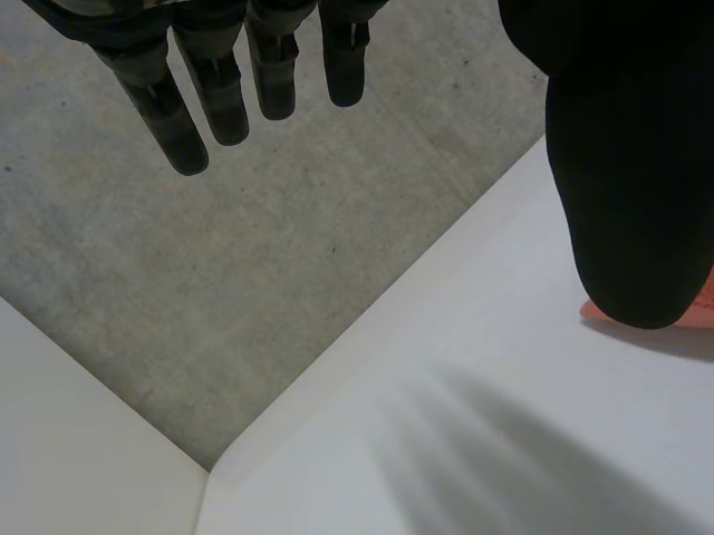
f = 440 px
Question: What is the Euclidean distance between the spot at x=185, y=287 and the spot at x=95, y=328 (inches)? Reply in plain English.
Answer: Just about 5.2 in.

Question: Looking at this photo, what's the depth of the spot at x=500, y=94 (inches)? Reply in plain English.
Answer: Depth: 26.8 in.

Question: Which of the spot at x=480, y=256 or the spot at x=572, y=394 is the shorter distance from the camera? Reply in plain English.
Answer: Closer: the spot at x=572, y=394

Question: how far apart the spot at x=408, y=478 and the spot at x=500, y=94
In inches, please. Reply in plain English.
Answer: Roughly 23.7 in.

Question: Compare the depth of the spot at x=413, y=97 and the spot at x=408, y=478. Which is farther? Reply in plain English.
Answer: The spot at x=413, y=97 lies farther out.

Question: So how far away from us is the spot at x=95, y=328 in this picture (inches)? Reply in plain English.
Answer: The spot at x=95, y=328 sits about 23.5 in away.

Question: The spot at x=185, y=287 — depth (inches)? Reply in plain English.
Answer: I'd say 24.2 in.

